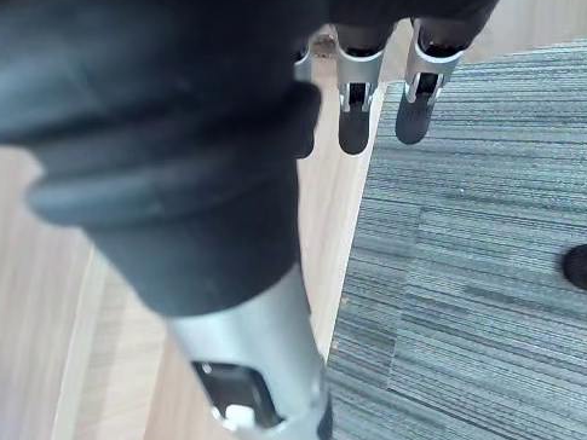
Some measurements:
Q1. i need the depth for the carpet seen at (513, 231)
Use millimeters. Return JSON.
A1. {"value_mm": 533}

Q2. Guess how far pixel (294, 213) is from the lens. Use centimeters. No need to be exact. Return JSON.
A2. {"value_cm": 6}

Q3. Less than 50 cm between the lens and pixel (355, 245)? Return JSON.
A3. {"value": false}

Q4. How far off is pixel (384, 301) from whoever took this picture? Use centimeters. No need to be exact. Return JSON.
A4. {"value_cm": 62}

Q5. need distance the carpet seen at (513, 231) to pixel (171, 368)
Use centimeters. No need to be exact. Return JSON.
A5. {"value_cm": 69}

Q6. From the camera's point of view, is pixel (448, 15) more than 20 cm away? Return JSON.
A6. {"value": false}

